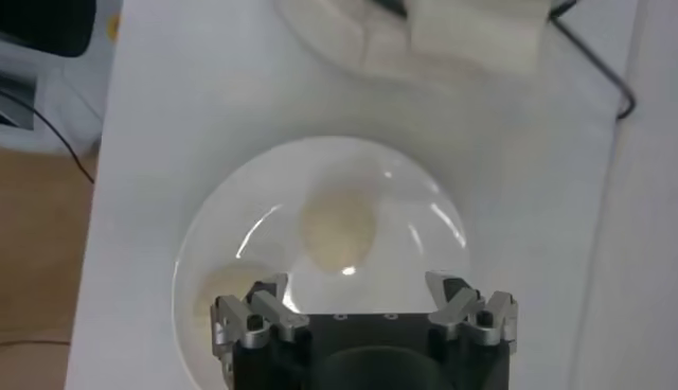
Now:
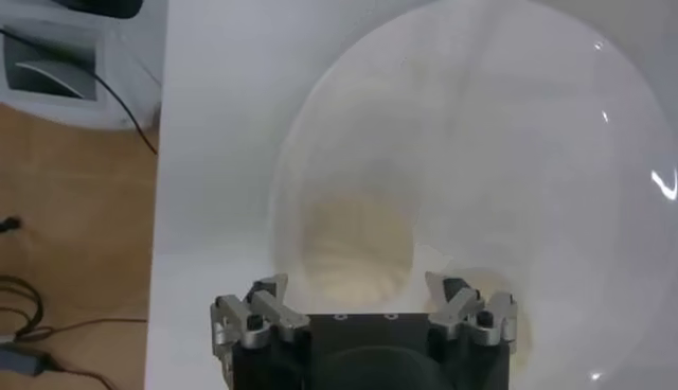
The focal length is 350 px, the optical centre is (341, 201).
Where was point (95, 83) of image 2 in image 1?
[33, 116]
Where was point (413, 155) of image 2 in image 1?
[287, 237]
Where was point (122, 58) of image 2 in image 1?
[64, 94]
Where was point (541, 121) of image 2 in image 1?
[382, 215]
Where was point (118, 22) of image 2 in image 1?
[63, 60]
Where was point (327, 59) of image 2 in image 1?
[226, 166]
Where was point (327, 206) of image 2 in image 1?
[220, 273]
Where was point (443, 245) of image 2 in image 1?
[308, 302]
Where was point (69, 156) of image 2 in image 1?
out of view
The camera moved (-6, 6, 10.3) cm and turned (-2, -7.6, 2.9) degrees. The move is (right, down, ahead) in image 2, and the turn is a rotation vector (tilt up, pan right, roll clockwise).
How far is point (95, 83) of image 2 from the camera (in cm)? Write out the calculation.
In image 1: (33, 116)
Lens distortion: small
Corrected for the turn = (33, 116) rotated by (2, 7.6, -2.9) degrees = (102, 125)
Disparity in y = 125 - 83 = 42 px
Pixels from centre = 125 - 201 = -76 px
Depth = (focal length * move down - pixels from centre * move ahead) / disparity = (350 * 6 - (-76) * 10.3) / 42 = (2100 - (-782.8)) / 42 = 2882.8 / 42 = 68.6 cm
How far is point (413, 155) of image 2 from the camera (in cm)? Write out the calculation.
In image 1: (287, 237)
Lens distortion: small
Corrected for the turn = (287, 237) rotated by (2, 7.6, -2.9) degrees = (335, 226)
Disparity in x = 335 - 413 = -78 px
Pixels from centre = 335 - 341 = -6 px
Depth = (focal length * move right - pixels from centre * move ahead) / disparity = (350 * (-6) - (-6) * 10.3) / (-78) = (-2100 - (-61.8)) / (-78) = -2038.2 / (-78) = 26.1 cm
